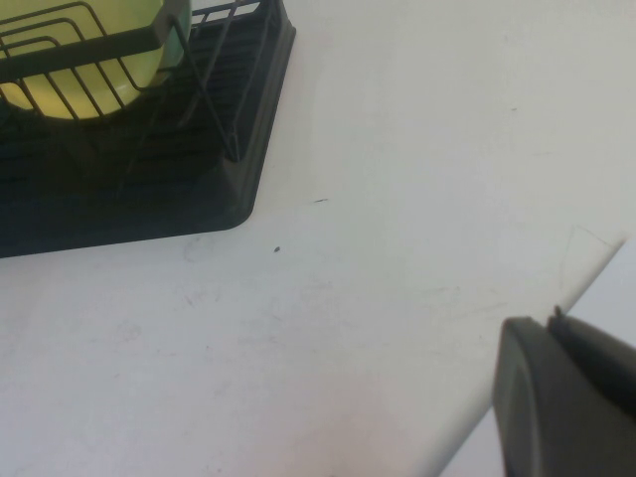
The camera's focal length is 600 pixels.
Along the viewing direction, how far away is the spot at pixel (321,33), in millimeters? 540
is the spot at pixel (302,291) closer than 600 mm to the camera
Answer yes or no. yes
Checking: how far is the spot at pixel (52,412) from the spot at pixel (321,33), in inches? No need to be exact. 15
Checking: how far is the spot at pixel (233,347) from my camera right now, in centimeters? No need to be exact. 30
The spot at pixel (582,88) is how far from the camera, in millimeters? 394
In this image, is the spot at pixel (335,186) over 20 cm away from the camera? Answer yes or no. yes
